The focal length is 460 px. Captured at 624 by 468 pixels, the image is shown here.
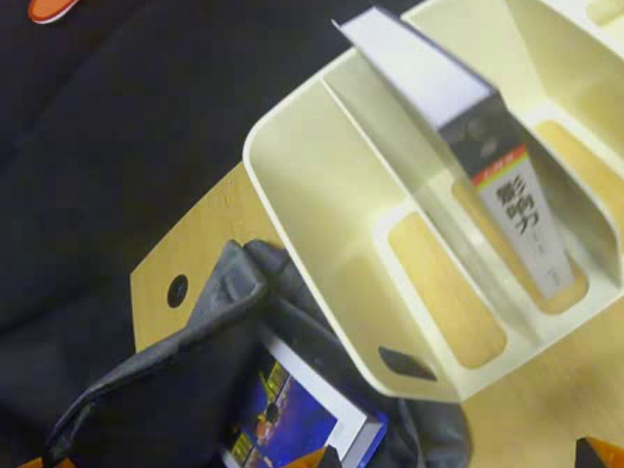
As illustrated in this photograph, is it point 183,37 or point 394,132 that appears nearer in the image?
point 394,132

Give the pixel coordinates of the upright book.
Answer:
(479,154)

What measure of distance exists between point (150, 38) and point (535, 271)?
542mm

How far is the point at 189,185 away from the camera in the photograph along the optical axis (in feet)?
2.375

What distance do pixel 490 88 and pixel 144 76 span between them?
53.6cm

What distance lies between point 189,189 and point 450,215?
469 mm

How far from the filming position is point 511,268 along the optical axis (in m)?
0.352

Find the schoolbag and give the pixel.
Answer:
(169,417)

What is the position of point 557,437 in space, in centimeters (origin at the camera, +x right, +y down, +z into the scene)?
(18.1, 18.0, 27.3)

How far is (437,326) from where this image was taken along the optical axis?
375 millimetres

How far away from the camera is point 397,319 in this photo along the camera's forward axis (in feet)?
1.216

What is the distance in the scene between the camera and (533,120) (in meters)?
0.404

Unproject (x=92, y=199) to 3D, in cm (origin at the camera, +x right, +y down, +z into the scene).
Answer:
(-35.7, -6.9, 65.4)

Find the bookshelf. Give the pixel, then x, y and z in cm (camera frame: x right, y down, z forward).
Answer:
(324,166), at (0.9, -6.7, 39.4)

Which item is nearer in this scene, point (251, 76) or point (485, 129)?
point (485, 129)

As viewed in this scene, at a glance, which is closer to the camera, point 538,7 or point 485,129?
point 485,129

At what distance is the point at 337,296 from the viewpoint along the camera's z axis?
0.997 feet

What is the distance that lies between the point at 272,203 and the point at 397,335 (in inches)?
6.01

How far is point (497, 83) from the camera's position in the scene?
36.8 cm

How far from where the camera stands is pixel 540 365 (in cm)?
30.8
